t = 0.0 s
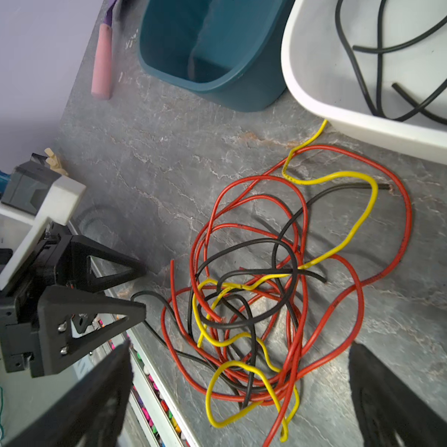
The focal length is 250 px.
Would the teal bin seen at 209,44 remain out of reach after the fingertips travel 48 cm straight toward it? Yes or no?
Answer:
No.
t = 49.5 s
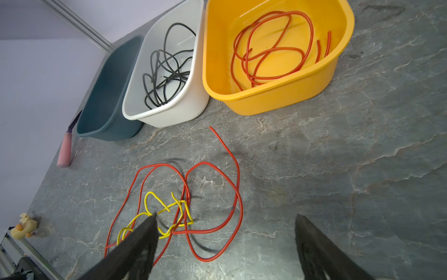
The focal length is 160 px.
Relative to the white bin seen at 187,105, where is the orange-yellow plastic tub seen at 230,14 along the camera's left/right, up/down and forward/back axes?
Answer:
6.8 cm to the right, 17.6 cm up, 6.6 cm forward.
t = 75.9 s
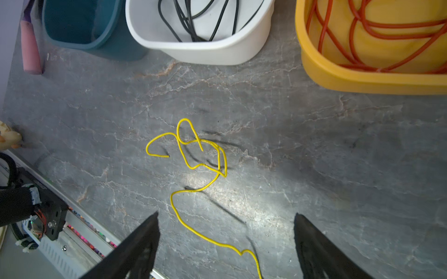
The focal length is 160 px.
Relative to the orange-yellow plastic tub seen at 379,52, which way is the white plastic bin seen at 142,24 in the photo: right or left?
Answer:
Left.
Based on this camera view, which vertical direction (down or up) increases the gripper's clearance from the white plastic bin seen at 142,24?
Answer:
Down.
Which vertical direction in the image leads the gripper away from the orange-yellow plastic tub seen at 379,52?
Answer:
Down.
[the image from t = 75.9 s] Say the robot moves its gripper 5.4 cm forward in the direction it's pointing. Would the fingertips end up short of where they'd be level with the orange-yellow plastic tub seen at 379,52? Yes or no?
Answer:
Yes.
